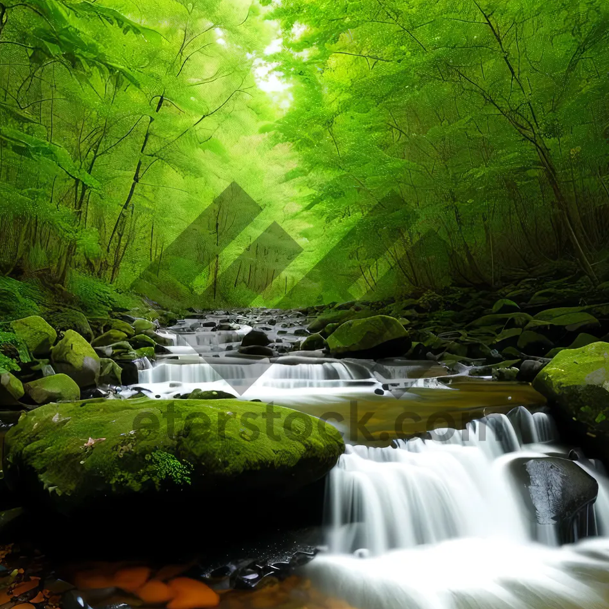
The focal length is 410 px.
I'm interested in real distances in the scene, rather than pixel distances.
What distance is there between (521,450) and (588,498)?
75 cm

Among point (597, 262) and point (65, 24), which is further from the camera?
point (597, 262)

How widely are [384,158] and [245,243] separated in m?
15.3

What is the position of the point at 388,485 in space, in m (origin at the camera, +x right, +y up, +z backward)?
(0.71, -1.51, -3.44)

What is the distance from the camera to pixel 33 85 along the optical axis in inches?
279

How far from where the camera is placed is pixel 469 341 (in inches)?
329

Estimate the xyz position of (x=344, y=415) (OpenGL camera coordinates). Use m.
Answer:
(0.49, -1.36, -5.07)

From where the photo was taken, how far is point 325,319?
13.2 metres

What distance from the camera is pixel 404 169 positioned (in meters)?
9.68

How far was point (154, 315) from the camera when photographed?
1453 cm

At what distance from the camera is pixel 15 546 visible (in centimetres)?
268

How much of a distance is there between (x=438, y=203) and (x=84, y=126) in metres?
7.39

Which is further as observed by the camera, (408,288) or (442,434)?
(408,288)

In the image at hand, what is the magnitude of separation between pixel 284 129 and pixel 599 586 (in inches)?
373

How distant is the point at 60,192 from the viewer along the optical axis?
8.40m

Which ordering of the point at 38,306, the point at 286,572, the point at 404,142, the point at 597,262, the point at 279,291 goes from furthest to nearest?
the point at 279,291
the point at 404,142
the point at 597,262
the point at 38,306
the point at 286,572

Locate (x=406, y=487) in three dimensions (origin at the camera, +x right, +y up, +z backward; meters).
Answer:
(0.86, -1.54, -3.45)

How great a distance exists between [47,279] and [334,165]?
6.65 m

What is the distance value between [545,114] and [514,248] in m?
5.93

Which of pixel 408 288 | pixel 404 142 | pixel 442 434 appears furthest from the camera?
pixel 408 288

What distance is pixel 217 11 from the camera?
32.0 ft

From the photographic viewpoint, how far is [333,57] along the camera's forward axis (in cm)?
1151

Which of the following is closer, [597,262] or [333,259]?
[597,262]
